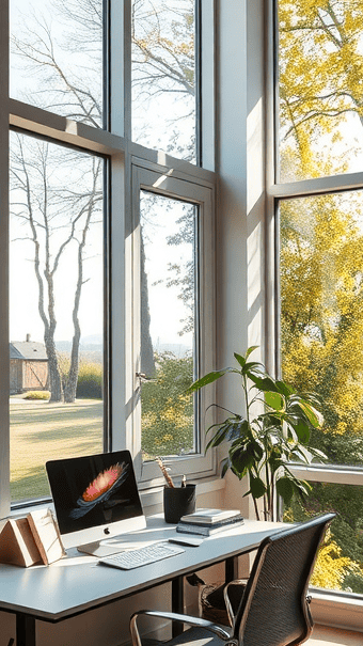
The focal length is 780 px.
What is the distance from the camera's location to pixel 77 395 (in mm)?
3555

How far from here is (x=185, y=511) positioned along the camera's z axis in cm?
347

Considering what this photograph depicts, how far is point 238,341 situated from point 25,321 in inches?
59.4

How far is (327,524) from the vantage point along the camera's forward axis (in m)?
2.45

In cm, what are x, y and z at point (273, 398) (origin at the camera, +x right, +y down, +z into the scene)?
(46, 38, 385)

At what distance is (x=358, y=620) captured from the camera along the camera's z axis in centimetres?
407

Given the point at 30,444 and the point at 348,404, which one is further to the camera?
the point at 348,404

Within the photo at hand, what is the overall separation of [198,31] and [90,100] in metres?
1.27

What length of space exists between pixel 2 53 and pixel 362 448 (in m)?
2.65

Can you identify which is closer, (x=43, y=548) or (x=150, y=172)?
(x=43, y=548)

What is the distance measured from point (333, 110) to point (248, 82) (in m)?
0.51

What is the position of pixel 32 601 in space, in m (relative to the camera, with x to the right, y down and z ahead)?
(-0.45, 0.84, 2.28)

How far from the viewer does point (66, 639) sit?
10.7 ft

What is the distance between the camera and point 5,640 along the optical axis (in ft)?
9.81

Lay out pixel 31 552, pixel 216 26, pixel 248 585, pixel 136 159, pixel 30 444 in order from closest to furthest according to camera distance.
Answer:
1. pixel 248 585
2. pixel 31 552
3. pixel 30 444
4. pixel 136 159
5. pixel 216 26

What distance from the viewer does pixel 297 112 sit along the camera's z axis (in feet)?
15.2

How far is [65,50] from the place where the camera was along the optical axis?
3.61m

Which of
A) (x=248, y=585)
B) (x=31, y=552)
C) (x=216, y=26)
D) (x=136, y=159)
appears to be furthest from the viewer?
(x=216, y=26)

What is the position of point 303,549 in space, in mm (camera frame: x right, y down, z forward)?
(386, 715, 2416)

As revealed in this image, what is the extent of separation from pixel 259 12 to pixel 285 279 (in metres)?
1.58

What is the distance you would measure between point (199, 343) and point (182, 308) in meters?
0.26

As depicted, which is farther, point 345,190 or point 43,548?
point 345,190

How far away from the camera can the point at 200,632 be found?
2670mm
